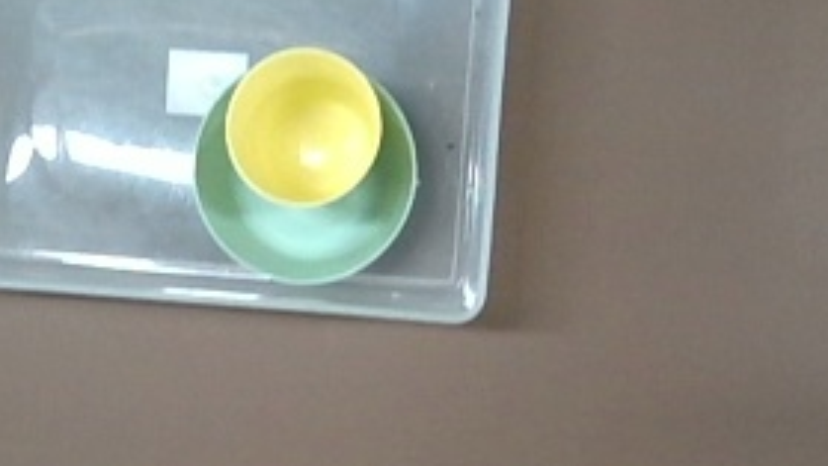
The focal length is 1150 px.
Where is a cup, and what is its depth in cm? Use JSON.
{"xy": [307, 114], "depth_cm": 59.2}
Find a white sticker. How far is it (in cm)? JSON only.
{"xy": [194, 72], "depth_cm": 64.9}
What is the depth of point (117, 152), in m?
0.66
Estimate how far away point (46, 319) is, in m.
0.67
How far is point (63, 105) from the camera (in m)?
0.65
